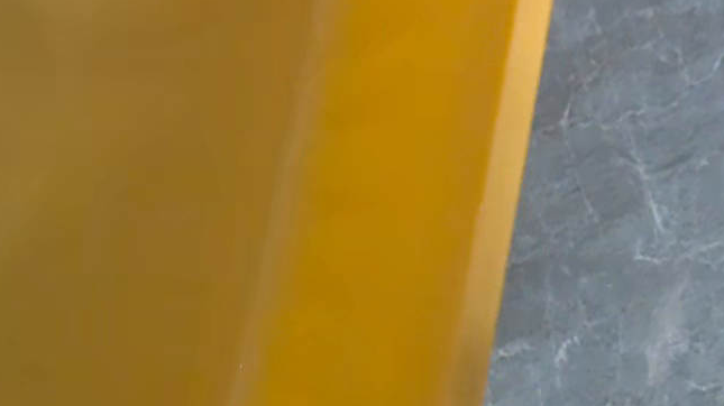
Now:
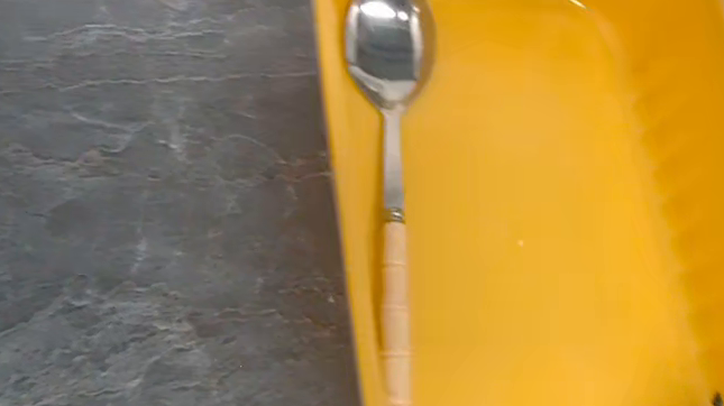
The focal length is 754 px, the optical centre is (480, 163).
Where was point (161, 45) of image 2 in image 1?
out of view
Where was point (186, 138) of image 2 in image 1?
out of view
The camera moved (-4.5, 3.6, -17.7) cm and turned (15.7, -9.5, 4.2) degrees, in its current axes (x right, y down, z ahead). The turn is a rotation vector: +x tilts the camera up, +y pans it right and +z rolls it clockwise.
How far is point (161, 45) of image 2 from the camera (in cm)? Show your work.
In image 1: out of view, so can't triangulate
Estimated depth ≈ 29.3 cm
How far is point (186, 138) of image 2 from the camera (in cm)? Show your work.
In image 1: out of view, so can't triangulate
Estimated depth ≈ 28.5 cm
